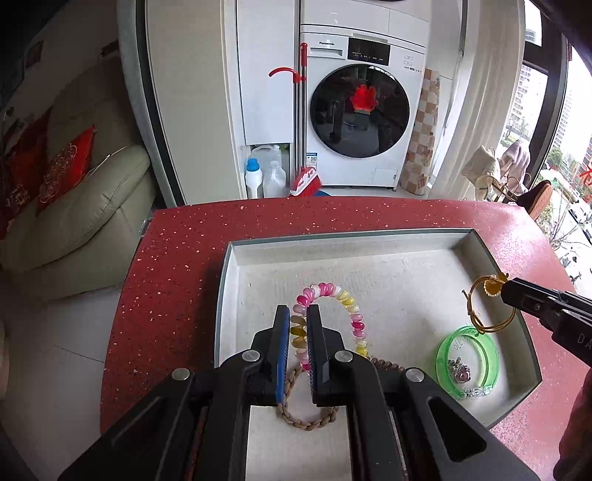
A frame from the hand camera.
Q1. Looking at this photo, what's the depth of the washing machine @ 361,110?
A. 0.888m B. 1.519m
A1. A

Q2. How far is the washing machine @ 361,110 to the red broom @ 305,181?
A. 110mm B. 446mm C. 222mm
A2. B

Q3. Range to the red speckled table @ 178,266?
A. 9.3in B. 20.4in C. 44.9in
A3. A

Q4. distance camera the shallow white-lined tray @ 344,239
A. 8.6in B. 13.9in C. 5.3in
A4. A

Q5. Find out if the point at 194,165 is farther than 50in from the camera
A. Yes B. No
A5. B

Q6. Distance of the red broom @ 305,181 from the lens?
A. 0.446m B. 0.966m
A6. B

